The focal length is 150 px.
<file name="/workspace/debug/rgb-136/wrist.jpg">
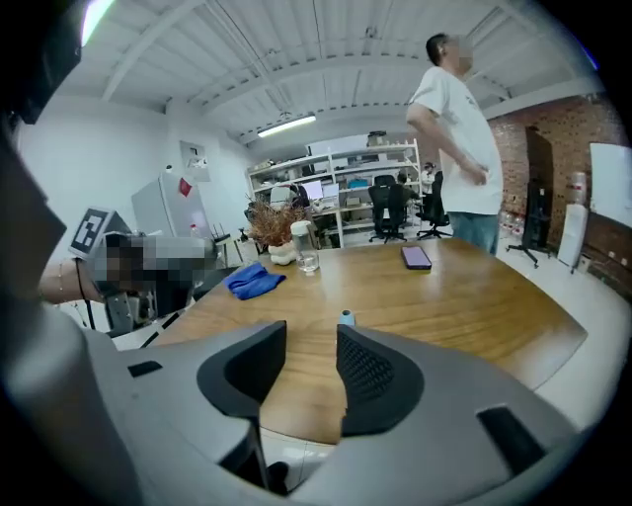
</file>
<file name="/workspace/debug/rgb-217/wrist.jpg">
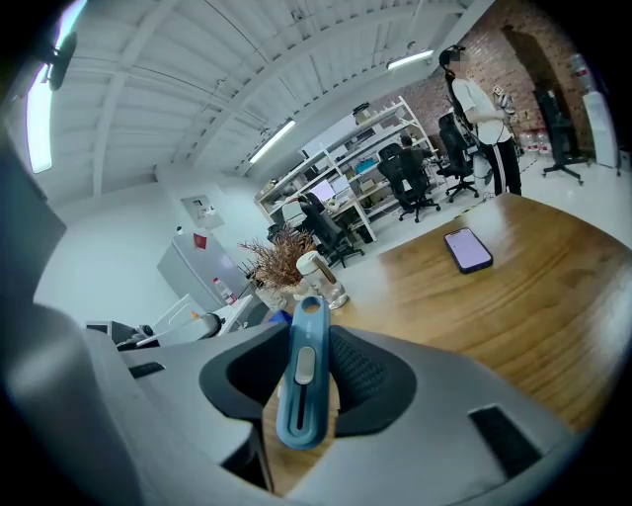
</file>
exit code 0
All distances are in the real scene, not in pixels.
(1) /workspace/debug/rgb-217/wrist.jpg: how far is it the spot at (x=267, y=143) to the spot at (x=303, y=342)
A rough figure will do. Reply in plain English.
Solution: Straight line: 3.1 m.
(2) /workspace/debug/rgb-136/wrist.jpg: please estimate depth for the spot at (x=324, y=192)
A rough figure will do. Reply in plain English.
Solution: Its depth is about 2.6 m.
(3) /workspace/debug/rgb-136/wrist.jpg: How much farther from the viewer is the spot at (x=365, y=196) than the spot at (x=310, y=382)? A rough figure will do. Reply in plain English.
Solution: 2.9 m behind.
